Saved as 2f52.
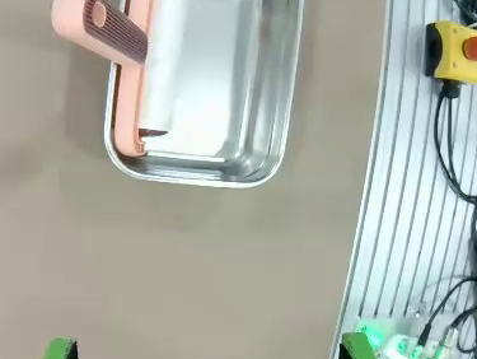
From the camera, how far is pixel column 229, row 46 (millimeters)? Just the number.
360
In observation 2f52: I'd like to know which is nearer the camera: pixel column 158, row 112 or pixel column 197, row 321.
pixel column 158, row 112
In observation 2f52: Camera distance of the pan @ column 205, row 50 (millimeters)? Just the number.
354
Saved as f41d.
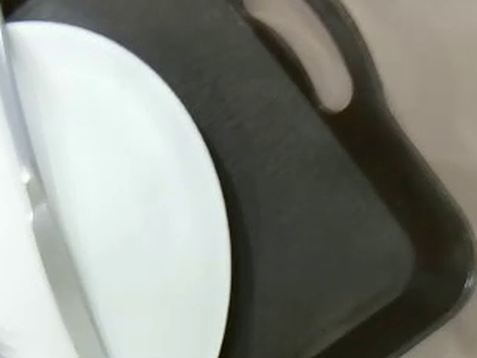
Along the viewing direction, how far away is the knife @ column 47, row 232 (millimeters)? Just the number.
261
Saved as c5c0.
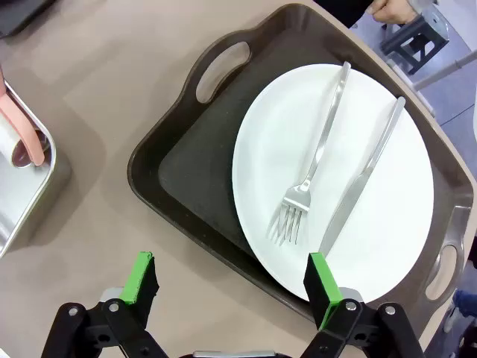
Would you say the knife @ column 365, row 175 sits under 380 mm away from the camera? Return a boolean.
True
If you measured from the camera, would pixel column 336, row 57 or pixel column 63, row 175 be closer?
pixel column 63, row 175
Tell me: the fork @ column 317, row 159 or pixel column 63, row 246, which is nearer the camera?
pixel column 63, row 246
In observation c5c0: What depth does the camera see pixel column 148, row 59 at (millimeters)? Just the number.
247
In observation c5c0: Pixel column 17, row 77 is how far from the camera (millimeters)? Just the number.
213
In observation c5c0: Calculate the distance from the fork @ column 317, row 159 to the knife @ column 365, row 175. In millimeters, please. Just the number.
66
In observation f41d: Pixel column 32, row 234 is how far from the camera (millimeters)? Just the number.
265
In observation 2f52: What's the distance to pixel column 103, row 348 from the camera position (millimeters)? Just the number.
359
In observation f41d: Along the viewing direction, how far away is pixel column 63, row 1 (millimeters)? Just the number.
305
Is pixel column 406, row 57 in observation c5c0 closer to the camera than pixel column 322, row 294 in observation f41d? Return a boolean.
False
